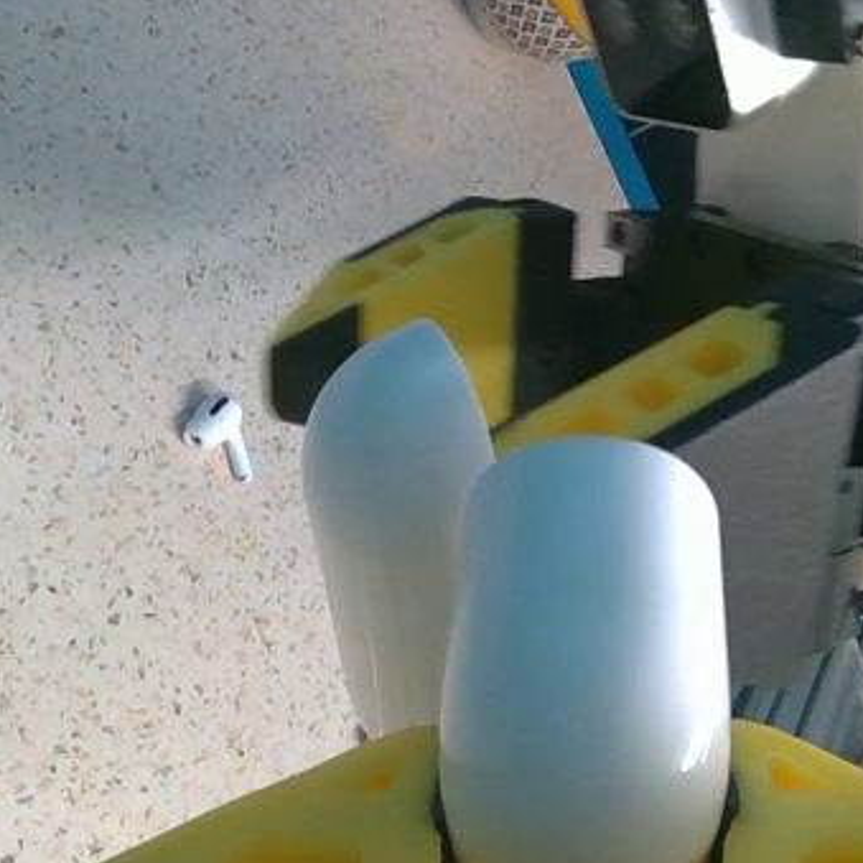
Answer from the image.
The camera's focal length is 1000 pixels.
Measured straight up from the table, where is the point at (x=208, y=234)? Measured up from the table, the point at (x=208, y=234) is at 0.0 in.
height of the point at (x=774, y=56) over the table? Measured up from the table, the point at (x=774, y=56) is at 9.6 in.
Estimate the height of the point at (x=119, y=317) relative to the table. The point at (x=119, y=317) is 0.0 in above the table.
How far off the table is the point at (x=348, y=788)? Measured up from the table, the point at (x=348, y=788) is at 9.0 in.
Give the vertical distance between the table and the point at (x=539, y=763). The point at (x=539, y=763) is 9.7 in above the table.
